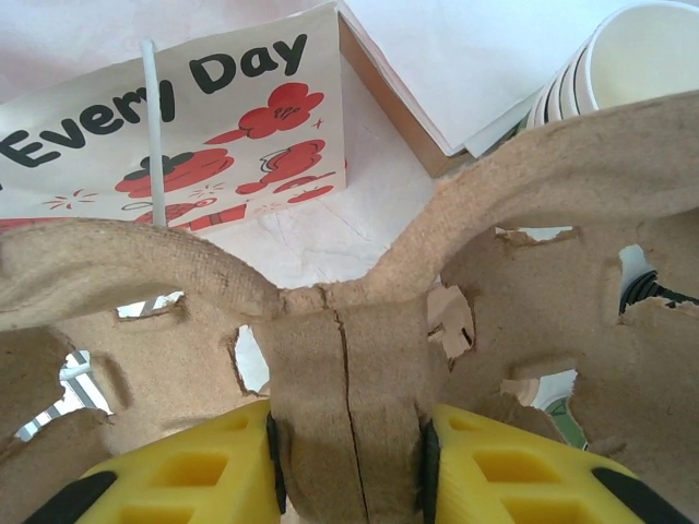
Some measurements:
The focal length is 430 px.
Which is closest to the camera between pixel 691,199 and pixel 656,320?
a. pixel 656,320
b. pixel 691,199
b. pixel 691,199
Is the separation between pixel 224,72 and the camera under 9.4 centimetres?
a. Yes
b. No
b. No
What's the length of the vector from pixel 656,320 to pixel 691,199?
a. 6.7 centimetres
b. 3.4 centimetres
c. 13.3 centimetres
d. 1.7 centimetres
b. 3.4 centimetres
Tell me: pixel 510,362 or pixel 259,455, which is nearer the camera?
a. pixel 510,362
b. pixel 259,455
b. pixel 259,455
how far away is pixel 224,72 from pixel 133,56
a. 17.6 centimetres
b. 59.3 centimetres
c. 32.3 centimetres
c. 32.3 centimetres
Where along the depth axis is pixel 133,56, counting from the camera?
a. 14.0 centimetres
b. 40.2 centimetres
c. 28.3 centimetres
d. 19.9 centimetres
b. 40.2 centimetres
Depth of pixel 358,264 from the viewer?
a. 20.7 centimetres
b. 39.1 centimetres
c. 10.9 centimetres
b. 39.1 centimetres
